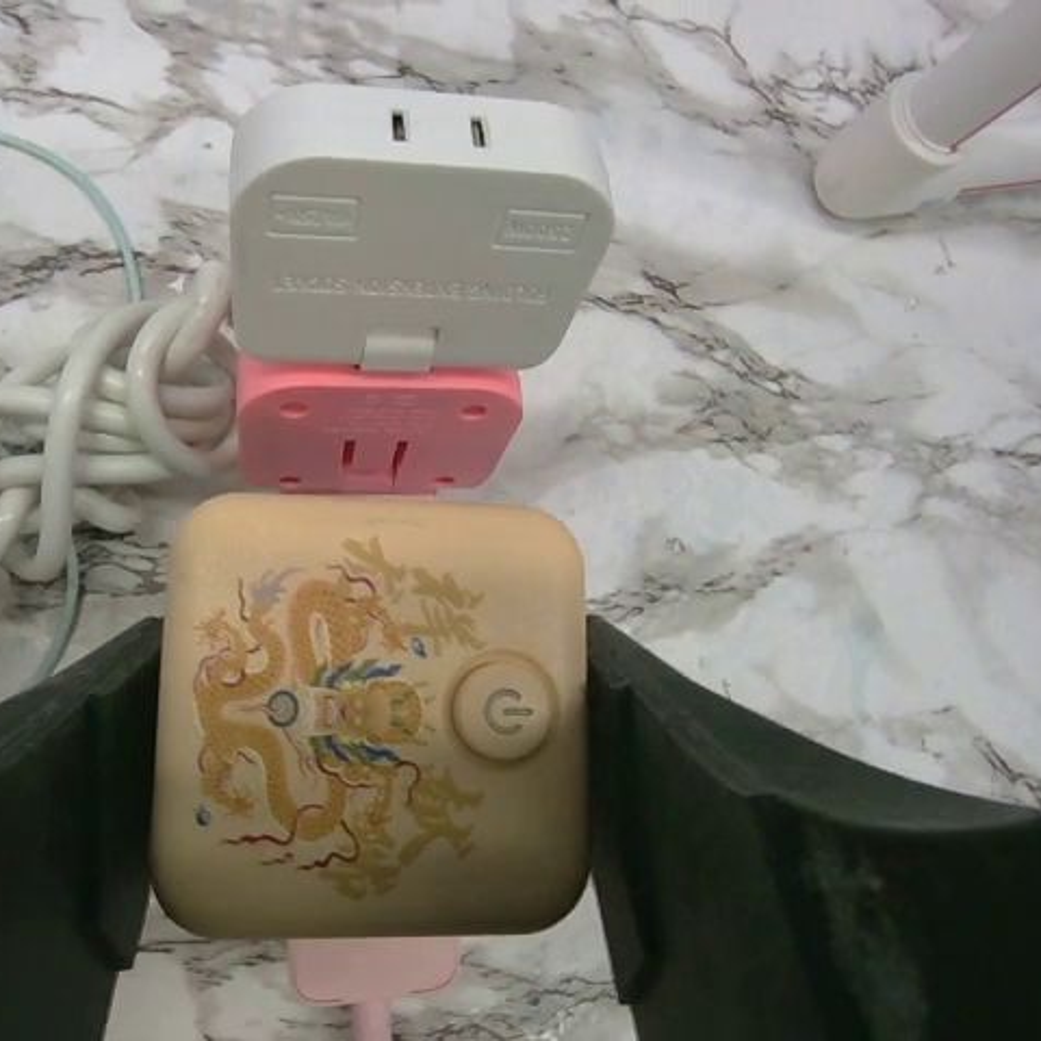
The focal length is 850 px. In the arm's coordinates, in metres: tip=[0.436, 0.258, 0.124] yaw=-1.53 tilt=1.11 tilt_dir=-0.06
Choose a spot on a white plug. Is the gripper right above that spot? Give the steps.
White plug: pixel (417, 228)
Where the gripper would land: (372, 637)
Gap right in the image ≈ 0.004 m
Gap up in the image ≈ 0.064 m
Image right, in the arm's axes = (cos(yaw), sin(yaw)) = (cos(-1.53), sin(-1.53)) = (0.041, -0.999)
Image up, in the arm's axes = (-sin(yaw), cos(yaw)) = (0.999, 0.041)
Move = gap right * image right + gap up * image up = 0.004 * (0.041, -0.999) + 0.064 * (0.999, 0.041) = (0.064, -0.001) m
Target = tip + move = (0.436, 0.258) + (0.064, -0.001) = (0.500, 0.257) m
Length of the move = sqrt(0.064^2 + (-0.001)^2) = 0.064 m
Lined up (within 0.02 m)? 0.064 >= 0.02, so no
